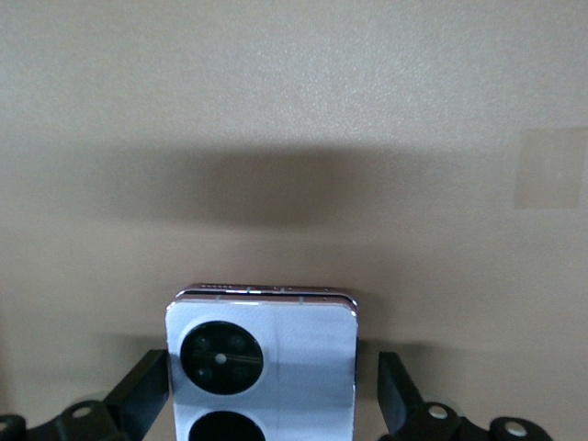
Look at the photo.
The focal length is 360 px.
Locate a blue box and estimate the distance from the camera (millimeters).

No blue box in view, so I can't say.

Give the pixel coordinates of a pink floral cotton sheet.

I don't see a pink floral cotton sheet.

Find the glossy lilac phone. Give the pixel, then the depth in millimeters.

column 261, row 363, 140mm

